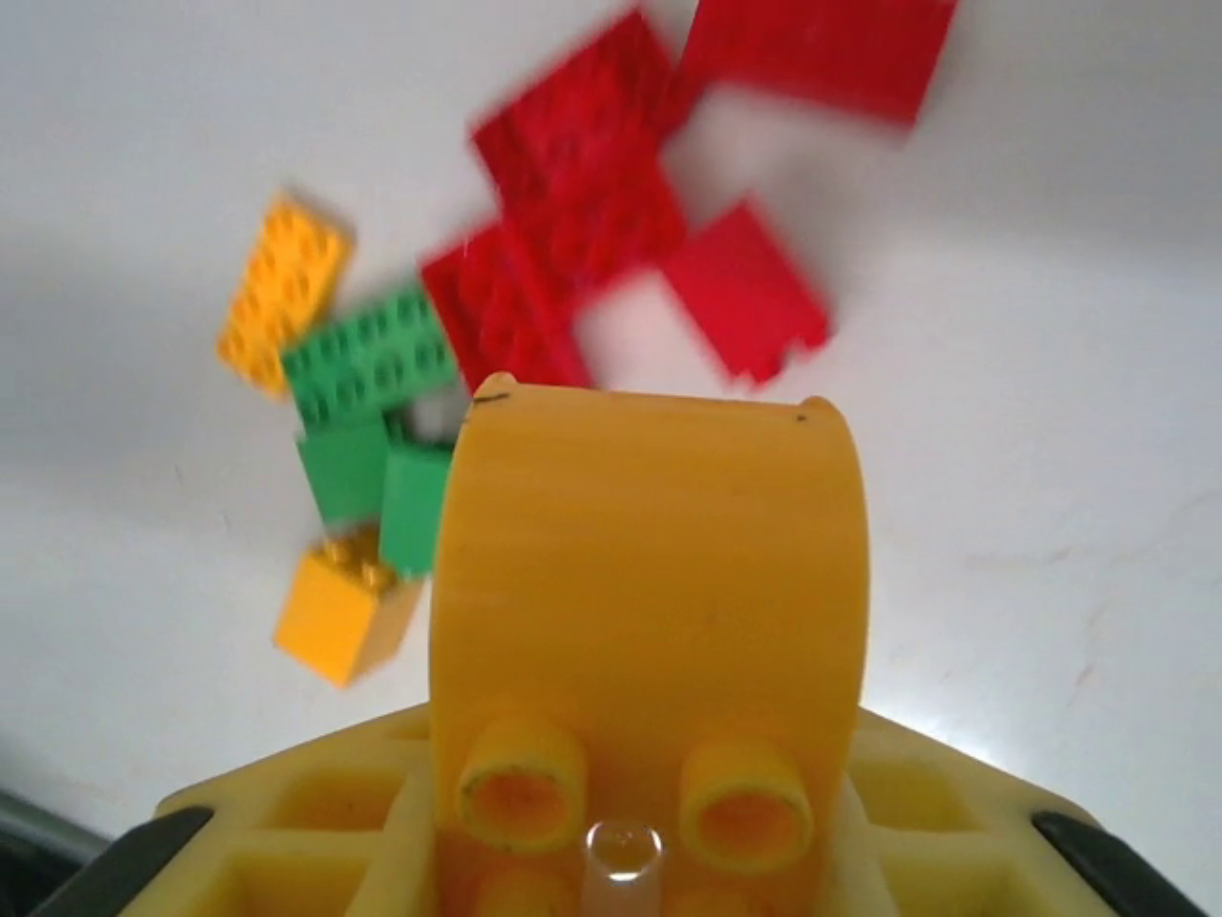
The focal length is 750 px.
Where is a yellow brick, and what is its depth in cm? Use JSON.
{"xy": [346, 616], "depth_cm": 24.4}
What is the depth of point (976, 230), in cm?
20.2
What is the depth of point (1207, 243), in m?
0.19
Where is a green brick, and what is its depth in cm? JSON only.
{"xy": [358, 367], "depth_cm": 24.5}
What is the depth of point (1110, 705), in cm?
20.7
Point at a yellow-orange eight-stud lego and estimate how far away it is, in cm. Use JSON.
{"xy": [298, 256], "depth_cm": 25.7}
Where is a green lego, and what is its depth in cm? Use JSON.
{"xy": [340, 457], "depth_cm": 24.3}
